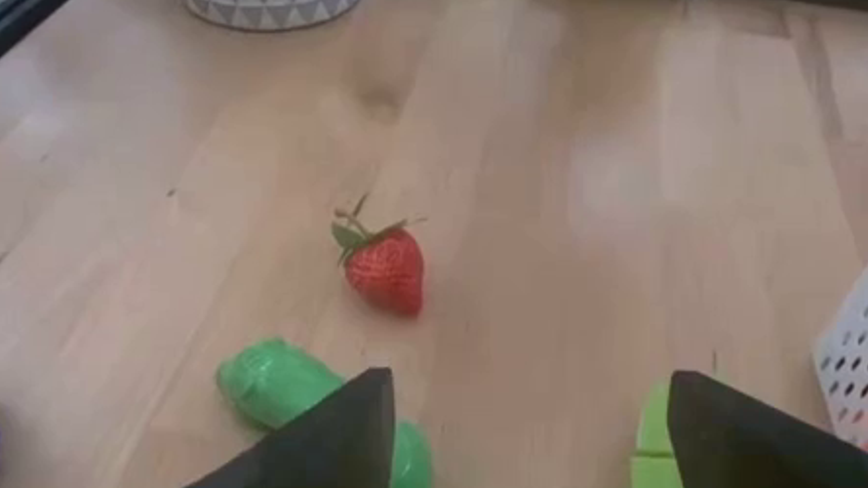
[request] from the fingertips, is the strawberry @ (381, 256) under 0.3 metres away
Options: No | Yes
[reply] Yes
